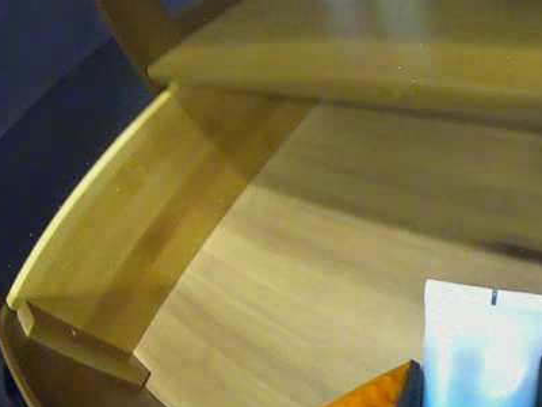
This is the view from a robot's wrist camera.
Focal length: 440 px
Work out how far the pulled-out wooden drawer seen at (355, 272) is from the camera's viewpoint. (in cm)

24.4 centimetres

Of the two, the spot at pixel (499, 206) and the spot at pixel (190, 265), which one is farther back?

the spot at pixel (190, 265)

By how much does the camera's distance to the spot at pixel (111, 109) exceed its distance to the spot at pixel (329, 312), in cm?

58.7 centimetres

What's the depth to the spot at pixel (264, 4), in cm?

27.3 centimetres

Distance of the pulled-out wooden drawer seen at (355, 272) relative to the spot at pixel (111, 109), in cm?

73.1 centimetres

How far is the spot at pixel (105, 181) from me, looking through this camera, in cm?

26.2 centimetres

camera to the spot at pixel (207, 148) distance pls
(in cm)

30.6 centimetres

